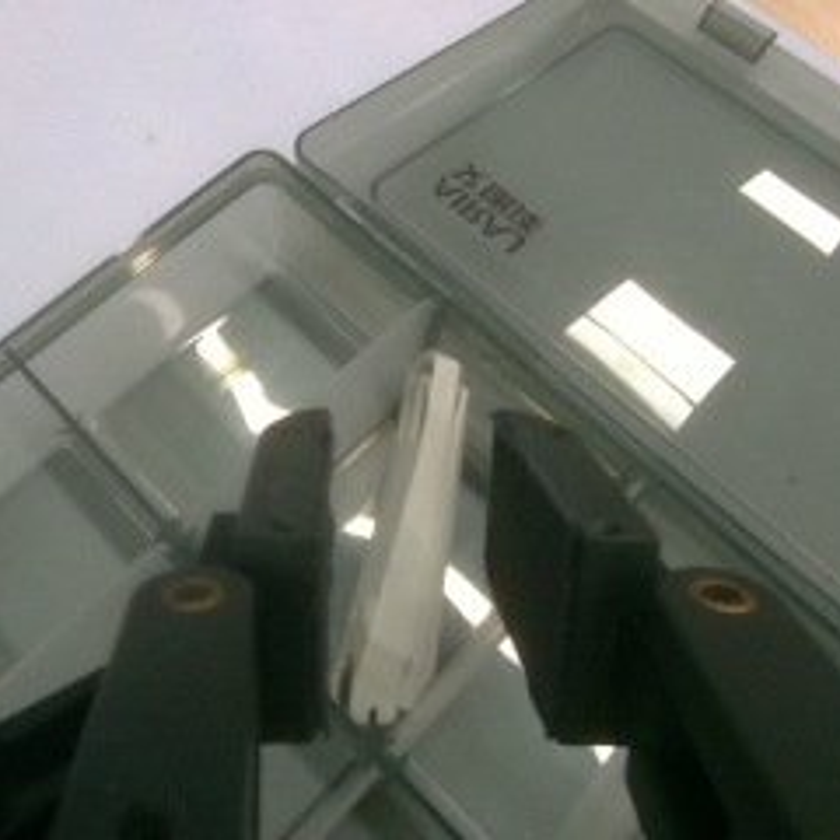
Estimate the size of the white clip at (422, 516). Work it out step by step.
Actual span ~ 6.9 cm
Edge pixels: (370, 727), (461, 364)
Span in pixels = sqrt((461 - 370)**2 + (727 - 364)**2) = 374 px
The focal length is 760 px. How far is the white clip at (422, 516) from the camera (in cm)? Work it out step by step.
Distance from the camera = focal length * actual span / span in pixels = 760 * 6.9 / 374 = 14.0 cm
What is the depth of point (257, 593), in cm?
7.3
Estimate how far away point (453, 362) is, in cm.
14.9
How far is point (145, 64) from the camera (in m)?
0.216
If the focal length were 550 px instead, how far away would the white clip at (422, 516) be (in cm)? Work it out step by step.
Distance from the camera = focal length * actual span / span in pixels = 550 * 6.9 / 374 = 10.1 cm
